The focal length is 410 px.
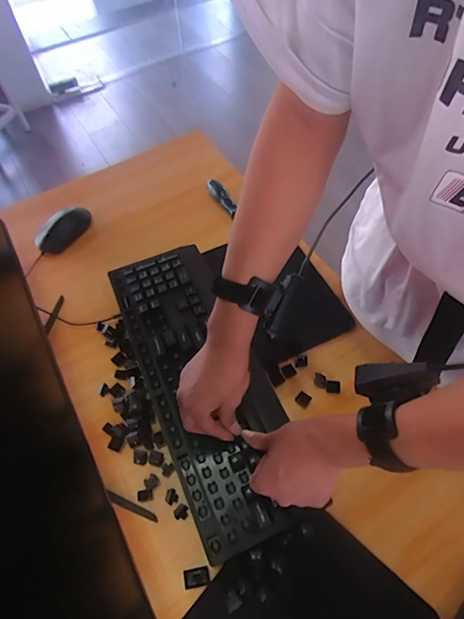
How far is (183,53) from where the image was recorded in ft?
7.087

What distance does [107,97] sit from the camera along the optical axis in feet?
6.570

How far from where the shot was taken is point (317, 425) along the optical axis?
0.402 meters

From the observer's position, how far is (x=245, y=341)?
44.7 cm

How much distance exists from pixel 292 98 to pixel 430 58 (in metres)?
0.133

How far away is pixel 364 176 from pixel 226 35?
2240mm

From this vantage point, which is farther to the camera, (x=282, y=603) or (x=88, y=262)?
(x=88, y=262)

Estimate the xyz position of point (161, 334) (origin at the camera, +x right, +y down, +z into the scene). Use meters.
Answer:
(-0.100, 0.035, 0.583)

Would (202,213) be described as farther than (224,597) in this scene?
Yes

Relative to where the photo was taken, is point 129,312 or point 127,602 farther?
point 129,312

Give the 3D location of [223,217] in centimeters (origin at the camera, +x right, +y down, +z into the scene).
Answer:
(-1.5, -16.6, 74.0)

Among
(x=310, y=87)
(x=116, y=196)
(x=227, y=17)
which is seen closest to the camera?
(x=310, y=87)

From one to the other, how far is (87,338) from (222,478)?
0.289 m

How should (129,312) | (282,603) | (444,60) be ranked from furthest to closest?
(129,312) > (282,603) > (444,60)

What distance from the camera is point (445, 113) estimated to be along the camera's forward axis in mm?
228

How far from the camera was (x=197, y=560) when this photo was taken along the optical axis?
17.62 inches

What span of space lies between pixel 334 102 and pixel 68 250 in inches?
20.97

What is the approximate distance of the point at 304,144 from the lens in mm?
376

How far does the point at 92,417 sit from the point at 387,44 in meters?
0.513

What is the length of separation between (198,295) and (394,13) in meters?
0.436

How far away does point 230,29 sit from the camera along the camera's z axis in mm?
2361

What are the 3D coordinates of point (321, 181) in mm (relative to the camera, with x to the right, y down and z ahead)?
(87, -124, 397)

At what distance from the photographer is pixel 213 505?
1.552 ft
